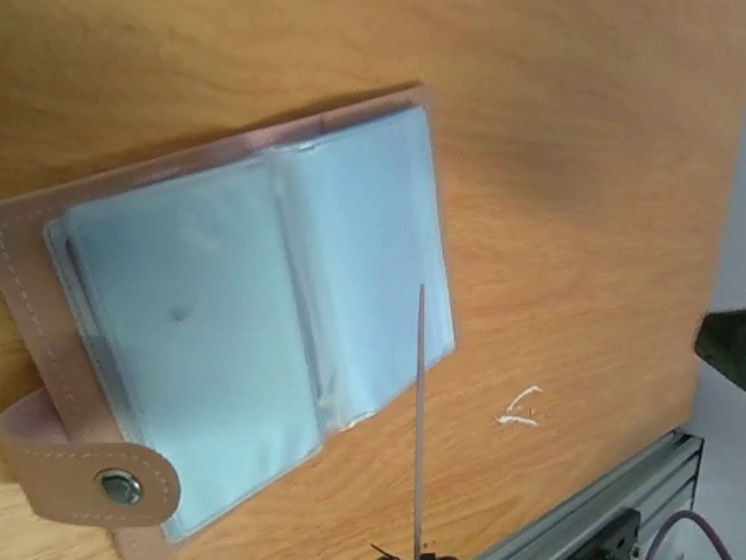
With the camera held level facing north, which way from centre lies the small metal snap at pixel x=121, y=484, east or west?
west
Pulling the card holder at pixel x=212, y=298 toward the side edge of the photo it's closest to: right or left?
left
